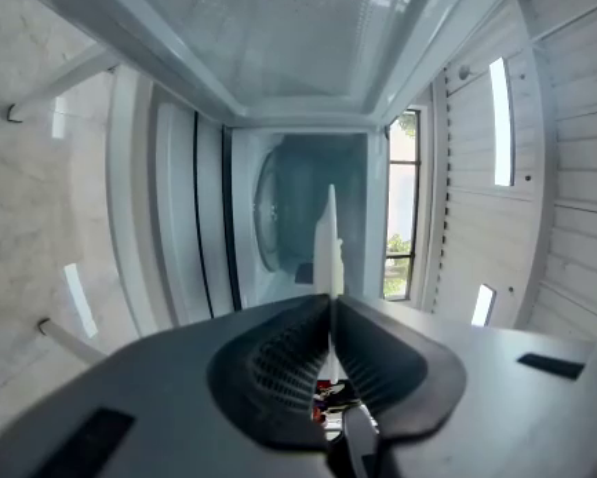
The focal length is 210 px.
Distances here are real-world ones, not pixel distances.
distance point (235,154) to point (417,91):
0.236 metres
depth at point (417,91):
0.129 metres
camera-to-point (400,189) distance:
2.862 metres
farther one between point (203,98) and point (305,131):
point (305,131)
